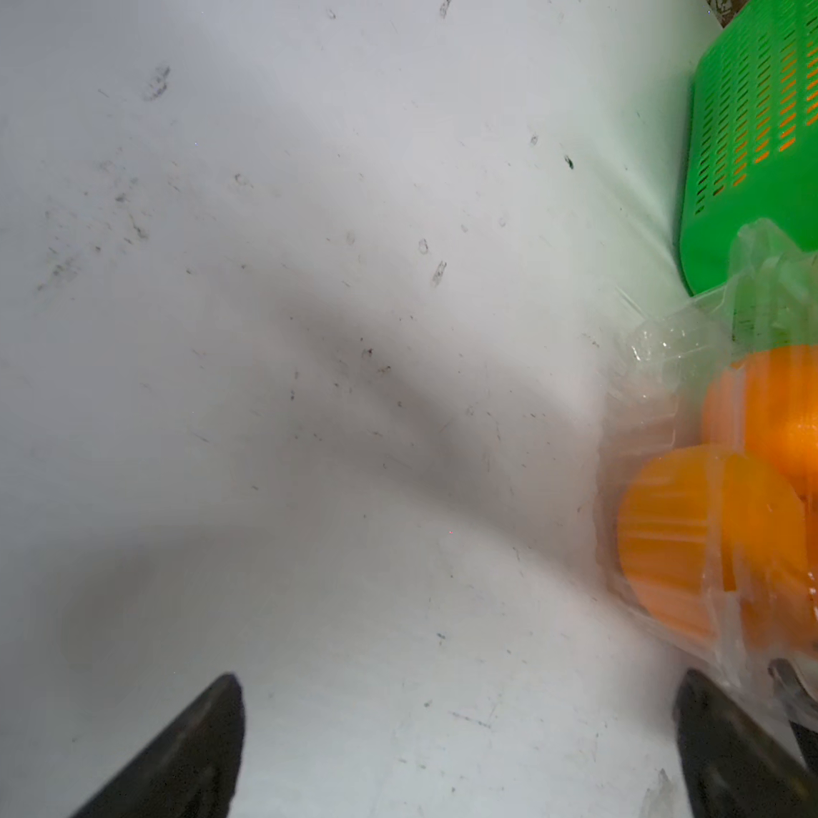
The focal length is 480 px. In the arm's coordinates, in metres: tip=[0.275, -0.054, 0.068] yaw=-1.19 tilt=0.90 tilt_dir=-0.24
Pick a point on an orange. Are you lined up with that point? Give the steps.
Orange: at (708, 516)
Spot straight below the gripper: (340, 643)
Gap right in the image ≈ 0.111 m
Gap up in the image ≈ 0.033 m
Image right, in the arm's axes = (cos(yaw), sin(yaw)) = (cos(-1.19), sin(-1.19)) = (0.372, -0.928)
Image up, in the arm's axes = (-sin(yaw), cos(yaw)) = (0.928, 0.372)
Move = gap right · image right + gap up · image up = 0.111 · (0.372, -0.928) + 0.033 · (0.928, 0.372) = (0.072, -0.091) m
Target = tip + move = (0.275, -0.054) + (0.072, -0.091) = (0.347, -0.145) m
Length of the move = √(0.072² + (-0.091)²) = 0.116 m
Lined up (within 0.02 m)? 0.116 ≥ 0.02, so no
